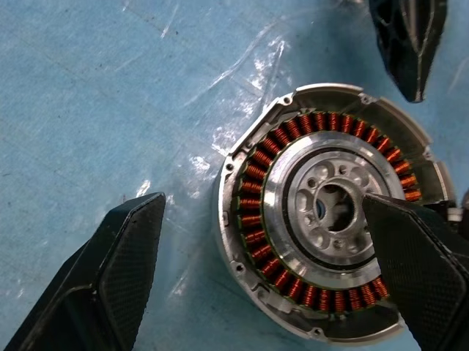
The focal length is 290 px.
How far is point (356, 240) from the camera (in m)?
0.106
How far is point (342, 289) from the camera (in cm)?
10.4
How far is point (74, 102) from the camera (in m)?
0.120
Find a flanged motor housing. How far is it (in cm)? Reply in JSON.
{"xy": [327, 144], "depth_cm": 10.8}
